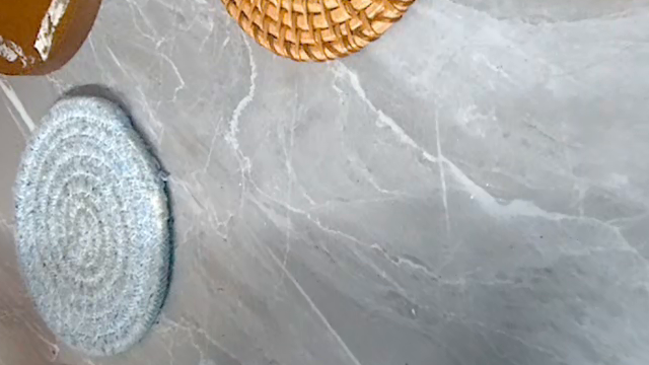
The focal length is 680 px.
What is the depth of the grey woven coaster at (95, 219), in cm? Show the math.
Actual size ≈ 11.1 cm
Opposite edges: (87, 93), (99, 355)
Apparent size = √((99 - 87)² + (355 - 93)²) = 262 px
Depth = focal length · actual size / apparent size = 680 · 11.1 / 262 = 28.8 cm
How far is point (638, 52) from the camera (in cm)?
19.2
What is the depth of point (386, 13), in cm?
22.5
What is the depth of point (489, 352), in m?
0.218
